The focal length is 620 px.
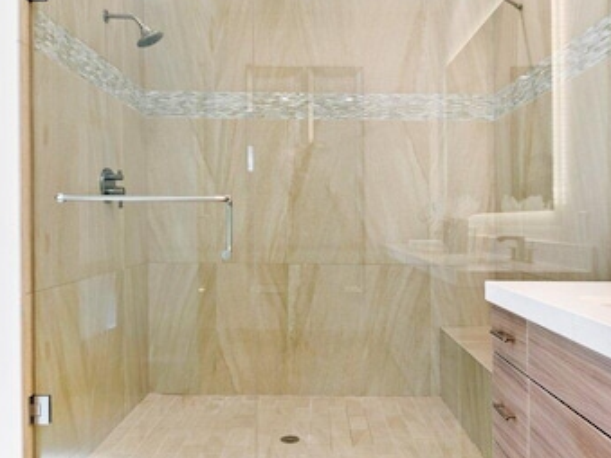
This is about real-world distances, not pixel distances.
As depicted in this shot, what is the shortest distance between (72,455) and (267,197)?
120 cm

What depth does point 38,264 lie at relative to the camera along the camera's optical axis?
7.46 feet

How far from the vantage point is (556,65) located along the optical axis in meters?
2.29

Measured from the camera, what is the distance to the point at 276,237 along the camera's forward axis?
98.8 inches

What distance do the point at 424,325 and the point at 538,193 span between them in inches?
28.0

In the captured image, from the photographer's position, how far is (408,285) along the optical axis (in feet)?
8.35

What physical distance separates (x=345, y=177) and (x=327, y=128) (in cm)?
21

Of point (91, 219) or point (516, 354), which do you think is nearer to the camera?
point (516, 354)

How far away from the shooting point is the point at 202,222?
2.53 meters

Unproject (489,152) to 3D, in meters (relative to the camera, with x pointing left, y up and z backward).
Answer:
(-0.74, 0.31, -2.43)

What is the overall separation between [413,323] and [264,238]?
72cm

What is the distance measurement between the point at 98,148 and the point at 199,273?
2.11 feet

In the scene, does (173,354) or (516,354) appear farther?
(173,354)

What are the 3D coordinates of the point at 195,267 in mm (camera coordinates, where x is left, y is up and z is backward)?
(446, -158, -2558)

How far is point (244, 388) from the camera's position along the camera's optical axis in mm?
2564

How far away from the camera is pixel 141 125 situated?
2567 mm

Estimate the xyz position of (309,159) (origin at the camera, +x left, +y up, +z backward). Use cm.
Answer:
(-2, 28, -249)

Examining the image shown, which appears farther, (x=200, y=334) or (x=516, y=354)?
(x=200, y=334)

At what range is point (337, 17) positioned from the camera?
2509 millimetres

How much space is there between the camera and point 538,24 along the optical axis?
2.37 metres

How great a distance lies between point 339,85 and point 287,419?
4.47 ft
